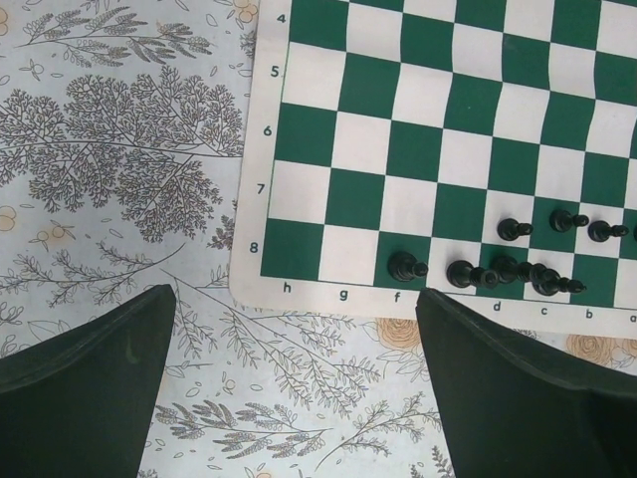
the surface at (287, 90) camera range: 10.7in
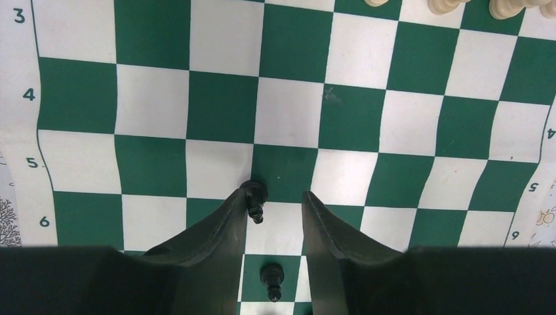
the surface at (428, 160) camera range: 6.9in
